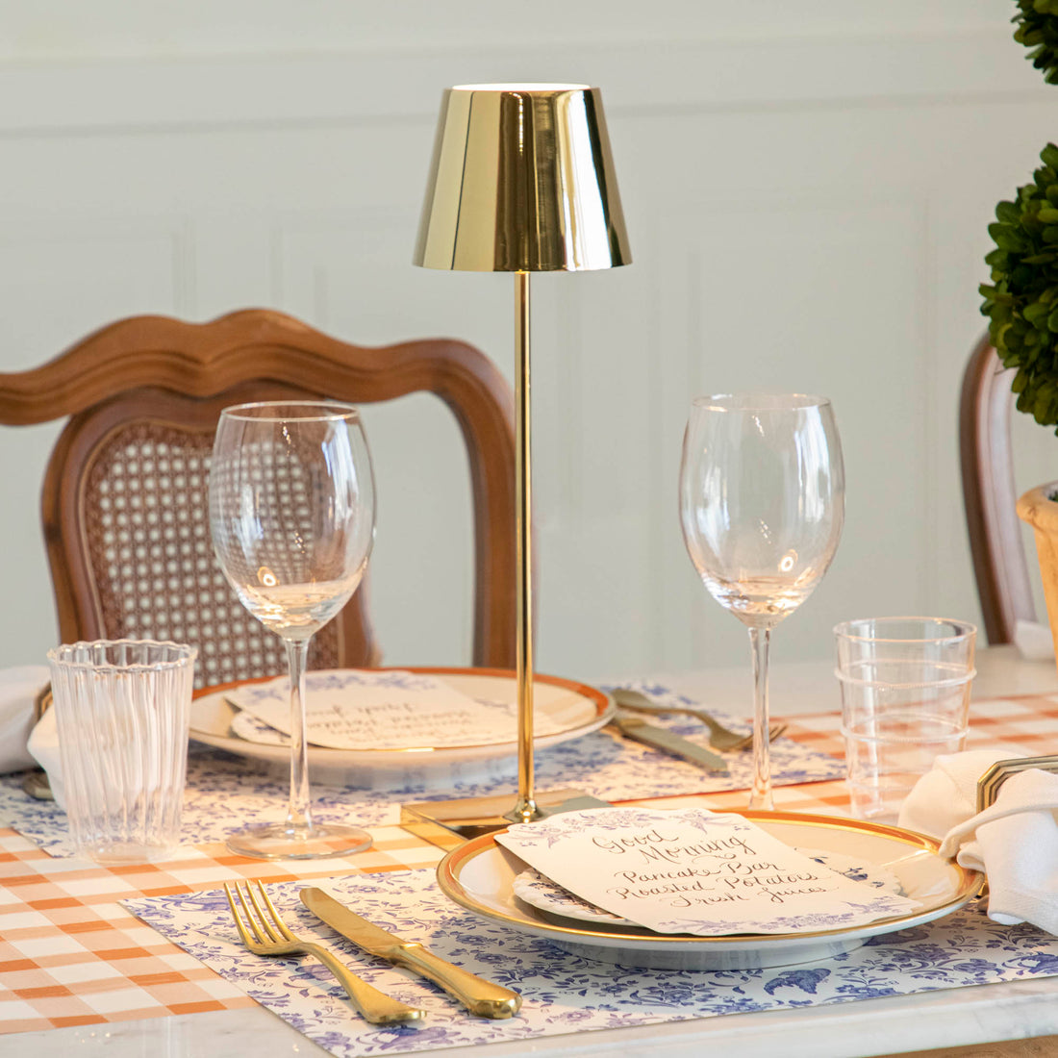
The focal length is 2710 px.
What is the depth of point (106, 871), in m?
1.352
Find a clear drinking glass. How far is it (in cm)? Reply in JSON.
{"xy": [292, 563], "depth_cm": 139.4}
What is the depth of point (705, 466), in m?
1.349
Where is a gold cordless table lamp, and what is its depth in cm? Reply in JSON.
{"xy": [521, 228], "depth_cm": 139.0}
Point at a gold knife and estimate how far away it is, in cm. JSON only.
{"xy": [414, 956], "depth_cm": 117.7}
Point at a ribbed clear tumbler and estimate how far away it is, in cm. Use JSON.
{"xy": [124, 744], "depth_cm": 137.8}
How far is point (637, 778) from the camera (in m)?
1.519
